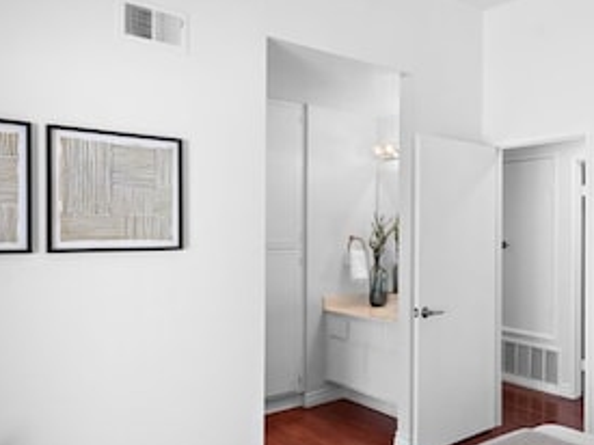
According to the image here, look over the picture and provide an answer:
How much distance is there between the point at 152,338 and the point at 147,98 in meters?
1.02

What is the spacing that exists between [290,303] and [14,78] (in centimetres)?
258

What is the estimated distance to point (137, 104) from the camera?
106 inches

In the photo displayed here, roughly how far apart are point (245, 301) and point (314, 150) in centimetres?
198

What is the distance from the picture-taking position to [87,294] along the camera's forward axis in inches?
102

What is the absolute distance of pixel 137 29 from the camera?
2.69 metres

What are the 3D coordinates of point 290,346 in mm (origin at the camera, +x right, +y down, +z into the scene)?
(-4, 932, 4501)

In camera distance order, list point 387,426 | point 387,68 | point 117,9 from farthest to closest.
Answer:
point 387,426 > point 387,68 > point 117,9

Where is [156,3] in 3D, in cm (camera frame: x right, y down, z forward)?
(-55, -93, 272)

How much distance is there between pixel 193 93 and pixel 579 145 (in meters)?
2.96

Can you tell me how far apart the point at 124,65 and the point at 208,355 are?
4.27 feet

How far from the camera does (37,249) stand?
2494mm

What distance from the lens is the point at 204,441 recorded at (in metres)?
2.85

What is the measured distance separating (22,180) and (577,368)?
3.89 metres

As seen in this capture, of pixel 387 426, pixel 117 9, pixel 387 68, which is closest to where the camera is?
pixel 117 9

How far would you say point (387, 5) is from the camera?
3403 millimetres

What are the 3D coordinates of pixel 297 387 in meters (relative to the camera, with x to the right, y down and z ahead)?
(0.04, 1.25, 4.54)

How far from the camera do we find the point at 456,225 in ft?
11.7

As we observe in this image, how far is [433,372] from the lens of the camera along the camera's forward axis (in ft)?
11.4

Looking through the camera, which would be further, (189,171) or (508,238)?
(508,238)

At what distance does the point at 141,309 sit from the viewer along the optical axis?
2.70 metres

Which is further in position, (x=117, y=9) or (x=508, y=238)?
(x=508, y=238)
